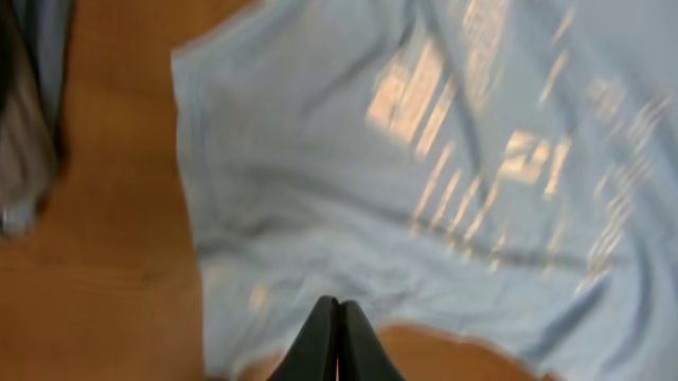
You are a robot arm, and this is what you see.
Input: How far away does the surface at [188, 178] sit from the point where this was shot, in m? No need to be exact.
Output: The depth is 0.31 m.
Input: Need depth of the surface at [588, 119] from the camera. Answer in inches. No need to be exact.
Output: Around 13 in.
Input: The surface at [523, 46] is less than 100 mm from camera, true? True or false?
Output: false
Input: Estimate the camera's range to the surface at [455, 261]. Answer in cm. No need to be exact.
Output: Roughly 35 cm from the viewpoint.
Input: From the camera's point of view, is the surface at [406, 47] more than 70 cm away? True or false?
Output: false
